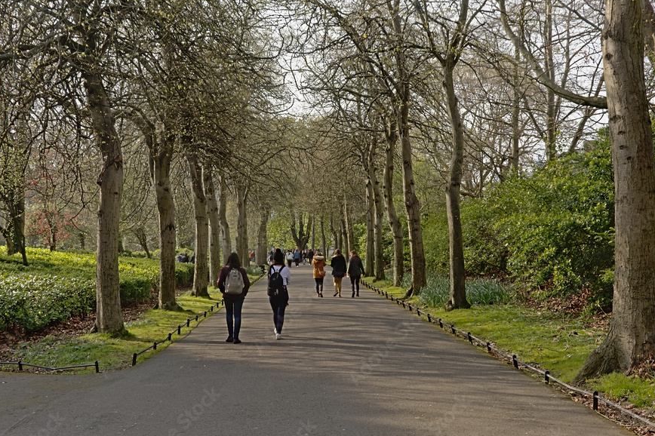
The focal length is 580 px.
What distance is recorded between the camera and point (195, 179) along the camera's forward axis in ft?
66.2

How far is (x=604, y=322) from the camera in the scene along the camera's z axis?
11.1m

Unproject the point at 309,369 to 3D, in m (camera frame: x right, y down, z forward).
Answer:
(-0.26, 2.23, 8.60)

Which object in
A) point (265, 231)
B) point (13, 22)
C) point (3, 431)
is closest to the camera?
point (3, 431)

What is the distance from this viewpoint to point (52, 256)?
86.7ft

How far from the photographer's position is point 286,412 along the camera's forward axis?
20.3 ft

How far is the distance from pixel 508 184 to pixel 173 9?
11.2 meters

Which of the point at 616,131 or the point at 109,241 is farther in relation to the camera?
the point at 109,241

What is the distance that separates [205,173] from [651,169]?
1679cm

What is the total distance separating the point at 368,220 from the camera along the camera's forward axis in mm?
33261

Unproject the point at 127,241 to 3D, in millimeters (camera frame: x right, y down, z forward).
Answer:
(-18989, 2176, 55417)

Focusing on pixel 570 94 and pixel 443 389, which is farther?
pixel 570 94

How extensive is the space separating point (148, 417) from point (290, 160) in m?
21.6

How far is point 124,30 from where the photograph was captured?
397 inches

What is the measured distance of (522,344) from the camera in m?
10.1

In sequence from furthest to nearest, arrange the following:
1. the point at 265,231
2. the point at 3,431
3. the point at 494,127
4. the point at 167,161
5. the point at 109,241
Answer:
the point at 265,231 > the point at 494,127 > the point at 167,161 > the point at 109,241 > the point at 3,431

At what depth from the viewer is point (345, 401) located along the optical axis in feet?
21.8

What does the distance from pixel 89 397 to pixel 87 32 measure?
5785mm

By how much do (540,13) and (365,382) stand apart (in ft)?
35.1

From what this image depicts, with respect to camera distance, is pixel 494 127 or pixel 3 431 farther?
pixel 494 127

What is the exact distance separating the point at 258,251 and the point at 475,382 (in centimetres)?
4399

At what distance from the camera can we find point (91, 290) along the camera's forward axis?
608 inches

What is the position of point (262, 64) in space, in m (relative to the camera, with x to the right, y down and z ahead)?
(-1.69, -4.03, 15.24)
